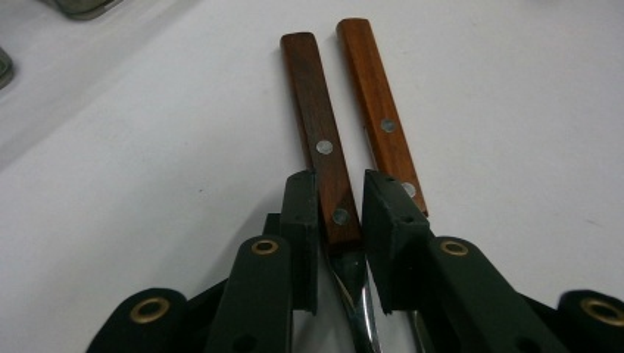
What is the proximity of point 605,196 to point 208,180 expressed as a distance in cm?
15.9

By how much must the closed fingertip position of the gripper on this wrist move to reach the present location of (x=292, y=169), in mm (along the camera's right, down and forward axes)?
(-17, -10, 9)

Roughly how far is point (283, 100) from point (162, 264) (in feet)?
0.257

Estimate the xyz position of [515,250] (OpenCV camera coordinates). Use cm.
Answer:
(7.5, 2.7, 11.6)

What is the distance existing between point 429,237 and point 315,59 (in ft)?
0.275

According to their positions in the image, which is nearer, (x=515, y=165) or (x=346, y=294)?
(x=346, y=294)

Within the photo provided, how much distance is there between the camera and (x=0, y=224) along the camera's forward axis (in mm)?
105

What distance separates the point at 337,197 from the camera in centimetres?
9.5

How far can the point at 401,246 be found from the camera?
0.071m

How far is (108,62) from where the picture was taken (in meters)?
0.138

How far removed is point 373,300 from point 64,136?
4.99 inches

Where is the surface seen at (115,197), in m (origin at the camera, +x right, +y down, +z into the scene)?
(-0.070, 0.007, 0.112)

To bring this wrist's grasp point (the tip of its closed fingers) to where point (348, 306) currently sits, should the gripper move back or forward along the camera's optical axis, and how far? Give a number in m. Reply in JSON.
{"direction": "back", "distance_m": 0.028}

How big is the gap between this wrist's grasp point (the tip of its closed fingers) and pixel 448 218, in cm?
4.3

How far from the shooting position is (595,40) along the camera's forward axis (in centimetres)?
17.2

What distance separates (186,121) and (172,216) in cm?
4.0

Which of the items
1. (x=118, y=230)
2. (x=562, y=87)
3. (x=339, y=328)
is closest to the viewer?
(x=339, y=328)

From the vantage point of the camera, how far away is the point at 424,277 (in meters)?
0.069

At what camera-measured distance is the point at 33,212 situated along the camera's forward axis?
0.108 meters

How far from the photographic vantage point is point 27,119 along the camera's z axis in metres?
0.123

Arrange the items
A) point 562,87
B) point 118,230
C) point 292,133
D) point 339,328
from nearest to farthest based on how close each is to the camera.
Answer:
point 339,328, point 118,230, point 292,133, point 562,87

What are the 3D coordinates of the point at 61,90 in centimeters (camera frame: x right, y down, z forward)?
(-10.3, -3.5, 13.0)

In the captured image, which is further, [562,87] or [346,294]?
[562,87]

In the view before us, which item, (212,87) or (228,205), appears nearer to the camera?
(228,205)

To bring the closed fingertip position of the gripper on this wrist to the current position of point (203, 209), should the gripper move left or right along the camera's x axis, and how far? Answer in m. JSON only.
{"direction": "left", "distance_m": 0.048}

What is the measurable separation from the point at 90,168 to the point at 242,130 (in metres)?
0.057

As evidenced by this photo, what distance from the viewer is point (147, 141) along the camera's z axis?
0.123m
